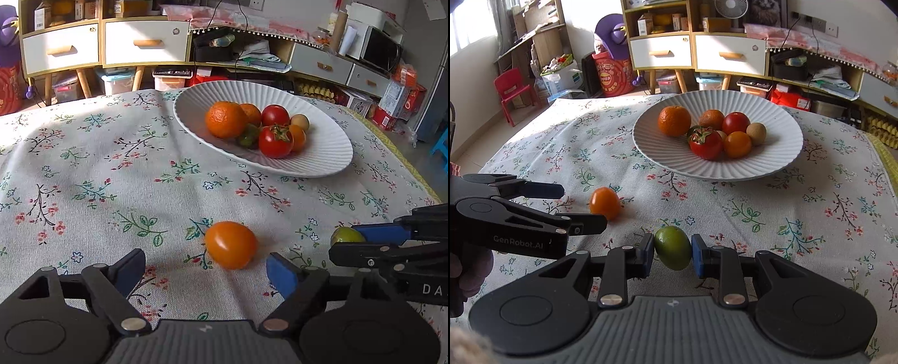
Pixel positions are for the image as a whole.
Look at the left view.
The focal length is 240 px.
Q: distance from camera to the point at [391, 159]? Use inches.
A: ~13.8 inches
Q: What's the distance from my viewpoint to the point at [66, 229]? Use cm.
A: ~15.5 centimeters
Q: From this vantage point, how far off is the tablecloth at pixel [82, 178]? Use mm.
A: ~200 millimeters
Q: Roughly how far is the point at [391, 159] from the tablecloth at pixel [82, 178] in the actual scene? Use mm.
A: ~456 millimeters
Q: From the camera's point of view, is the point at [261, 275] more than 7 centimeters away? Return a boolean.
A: true
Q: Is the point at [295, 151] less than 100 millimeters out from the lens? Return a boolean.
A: false
